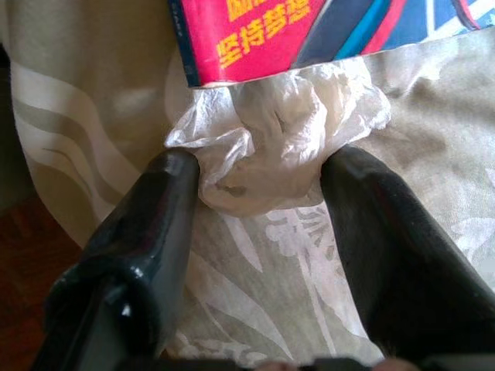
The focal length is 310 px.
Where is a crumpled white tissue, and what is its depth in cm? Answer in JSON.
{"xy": [278, 132], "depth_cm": 9.4}
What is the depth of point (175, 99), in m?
0.10
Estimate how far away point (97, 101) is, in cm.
9.6
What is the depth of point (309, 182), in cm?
9.9
